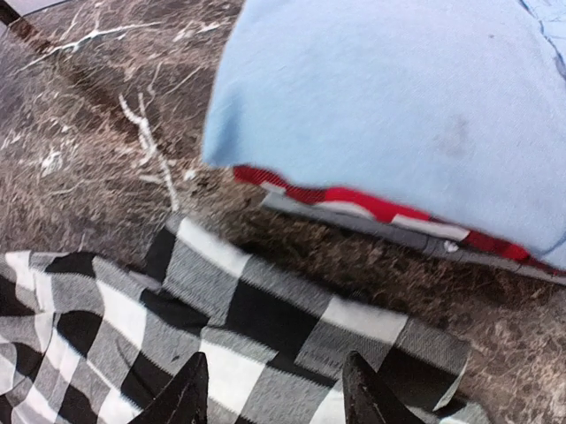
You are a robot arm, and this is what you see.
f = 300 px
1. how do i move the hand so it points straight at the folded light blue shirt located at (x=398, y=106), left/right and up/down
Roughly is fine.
Right by 3 centimeters, up by 8 centimeters.
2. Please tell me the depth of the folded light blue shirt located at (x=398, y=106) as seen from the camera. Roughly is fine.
~7 centimeters.
